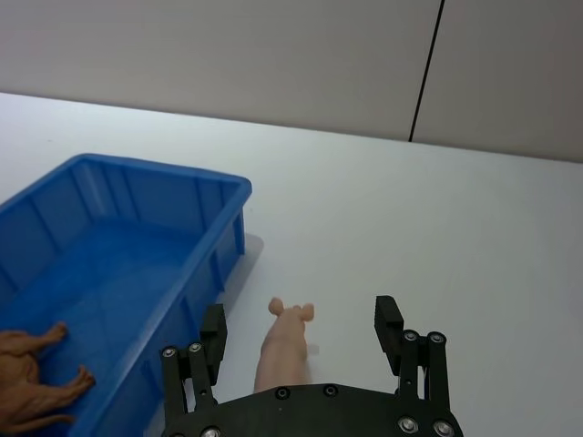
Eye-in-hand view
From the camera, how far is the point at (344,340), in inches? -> 10.6 inches
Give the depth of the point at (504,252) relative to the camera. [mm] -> 346 millimeters
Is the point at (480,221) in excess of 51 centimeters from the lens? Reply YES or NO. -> NO
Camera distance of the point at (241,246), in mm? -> 325 millimeters
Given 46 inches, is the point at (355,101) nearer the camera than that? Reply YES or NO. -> YES
